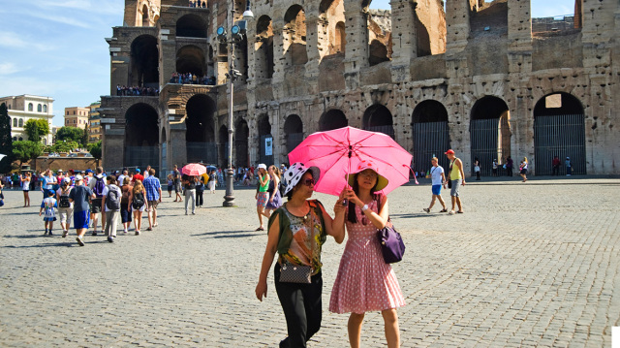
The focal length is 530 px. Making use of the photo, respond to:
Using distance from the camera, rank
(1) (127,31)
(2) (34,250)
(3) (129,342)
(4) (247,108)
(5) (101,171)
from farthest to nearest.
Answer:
(1) (127,31) > (4) (247,108) > (5) (101,171) > (2) (34,250) > (3) (129,342)

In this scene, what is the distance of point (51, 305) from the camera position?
584 cm

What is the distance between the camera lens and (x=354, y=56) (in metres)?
27.7

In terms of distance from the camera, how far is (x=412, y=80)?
2616 centimetres

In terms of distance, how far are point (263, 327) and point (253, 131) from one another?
29.2m

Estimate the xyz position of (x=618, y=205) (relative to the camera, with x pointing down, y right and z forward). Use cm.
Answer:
(75, 726, 1251)

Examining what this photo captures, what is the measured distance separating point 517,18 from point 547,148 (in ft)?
19.3

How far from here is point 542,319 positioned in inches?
189

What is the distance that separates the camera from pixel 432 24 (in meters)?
28.8

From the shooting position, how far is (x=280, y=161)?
3142 centimetres

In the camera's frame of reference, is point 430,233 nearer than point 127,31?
Yes

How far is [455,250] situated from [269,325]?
13.8 feet

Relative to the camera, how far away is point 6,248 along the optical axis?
32.7 feet

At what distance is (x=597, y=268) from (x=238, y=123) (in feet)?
100

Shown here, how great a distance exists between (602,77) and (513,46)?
381 cm

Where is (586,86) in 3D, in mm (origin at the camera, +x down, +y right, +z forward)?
(-3694, 11719, 22516)

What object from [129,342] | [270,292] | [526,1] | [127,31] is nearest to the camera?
[129,342]

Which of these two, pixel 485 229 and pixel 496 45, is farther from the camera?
pixel 496 45

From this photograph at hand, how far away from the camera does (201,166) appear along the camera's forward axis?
15609mm

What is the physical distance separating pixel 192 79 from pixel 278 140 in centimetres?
999

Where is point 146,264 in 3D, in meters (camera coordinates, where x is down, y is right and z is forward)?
(1.37, -2.49, 8.09)

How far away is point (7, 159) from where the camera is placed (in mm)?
64188

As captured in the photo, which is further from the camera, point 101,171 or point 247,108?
point 247,108
